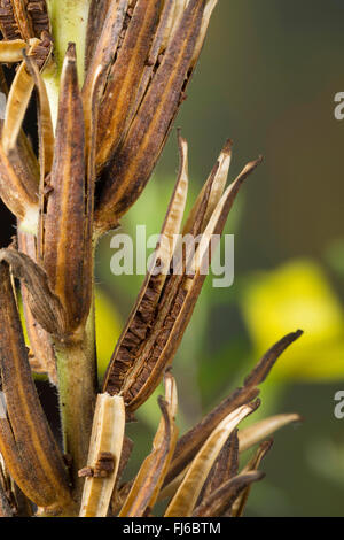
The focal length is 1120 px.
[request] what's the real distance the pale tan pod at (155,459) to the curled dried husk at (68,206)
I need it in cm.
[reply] about 2.6 cm
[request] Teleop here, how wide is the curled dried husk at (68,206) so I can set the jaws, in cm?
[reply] about 0.5 cm
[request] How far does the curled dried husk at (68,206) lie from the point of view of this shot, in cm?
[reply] about 10.7 cm
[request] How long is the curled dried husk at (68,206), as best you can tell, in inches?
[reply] about 1.1 in
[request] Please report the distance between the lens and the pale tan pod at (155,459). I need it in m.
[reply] about 0.108 m
